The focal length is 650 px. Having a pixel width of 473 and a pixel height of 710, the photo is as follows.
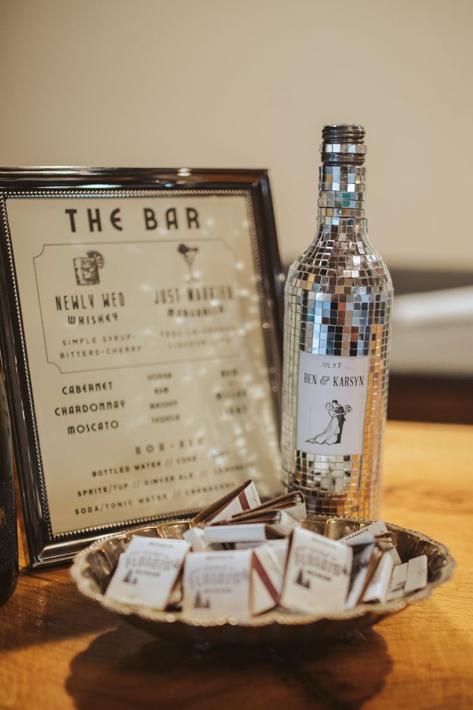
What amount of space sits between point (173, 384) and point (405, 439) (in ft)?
1.68

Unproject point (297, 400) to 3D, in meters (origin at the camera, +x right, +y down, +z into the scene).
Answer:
(0.06, 0.05, 0.68)

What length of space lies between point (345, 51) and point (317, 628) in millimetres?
1037

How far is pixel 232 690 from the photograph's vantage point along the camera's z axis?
48 cm

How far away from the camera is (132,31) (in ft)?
3.63

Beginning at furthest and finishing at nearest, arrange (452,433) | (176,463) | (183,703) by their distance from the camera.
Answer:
(452,433) > (176,463) > (183,703)

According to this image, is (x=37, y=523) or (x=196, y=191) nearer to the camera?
(x=37, y=523)

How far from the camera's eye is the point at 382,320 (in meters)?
0.67

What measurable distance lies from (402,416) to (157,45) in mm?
840

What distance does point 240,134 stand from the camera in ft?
3.86

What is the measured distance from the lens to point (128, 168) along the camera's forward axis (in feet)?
2.40

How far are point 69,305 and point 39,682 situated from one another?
1.21 feet

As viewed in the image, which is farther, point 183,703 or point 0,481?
point 0,481

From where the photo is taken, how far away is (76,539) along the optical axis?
2.22ft

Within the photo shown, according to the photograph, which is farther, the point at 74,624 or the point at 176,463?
the point at 176,463

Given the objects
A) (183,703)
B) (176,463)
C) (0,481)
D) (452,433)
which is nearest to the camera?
(183,703)

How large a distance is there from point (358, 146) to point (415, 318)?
0.83m

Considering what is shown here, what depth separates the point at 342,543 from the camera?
0.49 meters

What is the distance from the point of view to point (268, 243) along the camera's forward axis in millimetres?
812

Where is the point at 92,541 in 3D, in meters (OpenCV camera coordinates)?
(-0.15, 0.20, 0.68)

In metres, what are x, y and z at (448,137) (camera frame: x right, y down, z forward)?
(0.41, -0.42, 1.26)

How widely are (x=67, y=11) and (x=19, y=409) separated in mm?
762

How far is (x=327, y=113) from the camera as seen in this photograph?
47.2 inches
